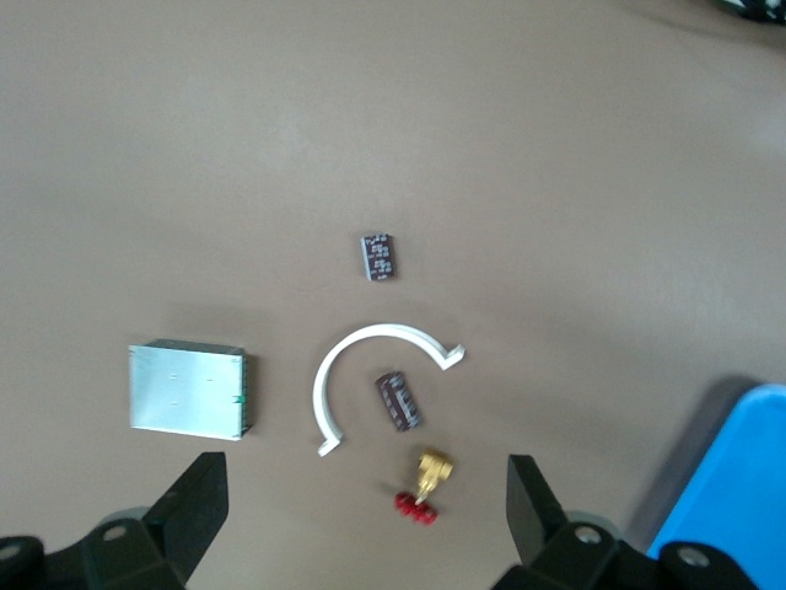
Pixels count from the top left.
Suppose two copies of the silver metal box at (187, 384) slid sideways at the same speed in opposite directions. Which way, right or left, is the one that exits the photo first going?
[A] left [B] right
A
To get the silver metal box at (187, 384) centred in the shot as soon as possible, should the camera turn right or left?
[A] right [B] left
B
